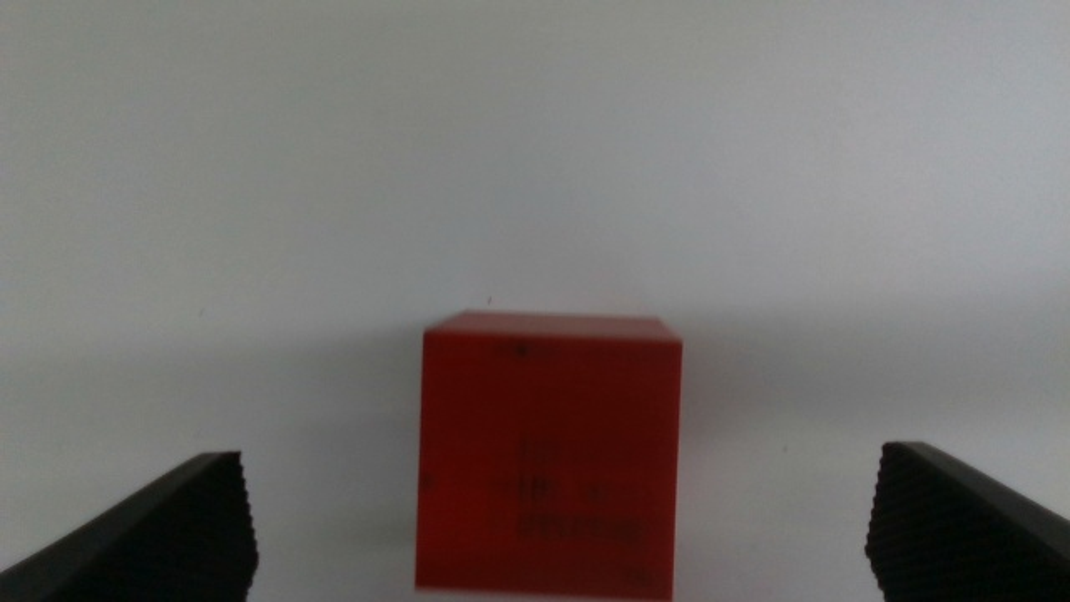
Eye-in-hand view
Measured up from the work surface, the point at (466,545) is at 0.048 m.
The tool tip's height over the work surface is 0.082 m.
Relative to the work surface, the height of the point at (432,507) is 0.048 m.
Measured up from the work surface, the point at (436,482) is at 0.048 m.
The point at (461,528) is 0.048 m above the work surface.
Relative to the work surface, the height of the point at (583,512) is 0.046 m.
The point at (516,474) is 0.047 m above the work surface.
